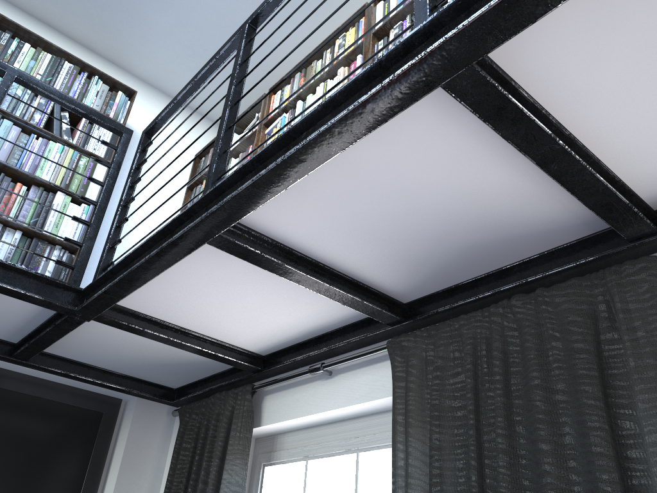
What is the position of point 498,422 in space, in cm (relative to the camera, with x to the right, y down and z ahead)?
(46, 54, 155)

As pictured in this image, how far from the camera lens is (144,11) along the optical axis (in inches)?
139

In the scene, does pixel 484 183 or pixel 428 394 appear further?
pixel 428 394

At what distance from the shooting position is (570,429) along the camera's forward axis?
1.43m

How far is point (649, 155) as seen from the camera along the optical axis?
133 cm

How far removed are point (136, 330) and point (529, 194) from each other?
5.39 ft

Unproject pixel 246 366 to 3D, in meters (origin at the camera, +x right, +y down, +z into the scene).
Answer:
(-0.38, 0.66, 2.62)

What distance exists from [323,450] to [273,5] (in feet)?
5.81

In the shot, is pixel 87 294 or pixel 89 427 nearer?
pixel 87 294

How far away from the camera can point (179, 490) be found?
272cm

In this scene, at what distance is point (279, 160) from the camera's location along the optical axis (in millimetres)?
1326

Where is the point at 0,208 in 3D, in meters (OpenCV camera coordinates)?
(-1.62, -0.07, 2.80)

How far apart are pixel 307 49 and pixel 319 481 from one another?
2.56 m

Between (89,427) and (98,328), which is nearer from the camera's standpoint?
(98,328)

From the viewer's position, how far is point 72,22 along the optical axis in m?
3.64

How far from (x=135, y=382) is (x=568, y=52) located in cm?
282

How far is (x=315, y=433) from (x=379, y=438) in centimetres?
41

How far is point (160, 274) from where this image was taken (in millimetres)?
2036

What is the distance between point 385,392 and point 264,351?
0.74m

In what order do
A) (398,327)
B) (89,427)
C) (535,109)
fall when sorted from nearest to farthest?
(535,109) < (398,327) < (89,427)

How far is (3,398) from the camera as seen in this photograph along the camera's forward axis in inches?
112

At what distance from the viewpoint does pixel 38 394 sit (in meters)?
2.94

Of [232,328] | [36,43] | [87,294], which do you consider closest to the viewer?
[87,294]
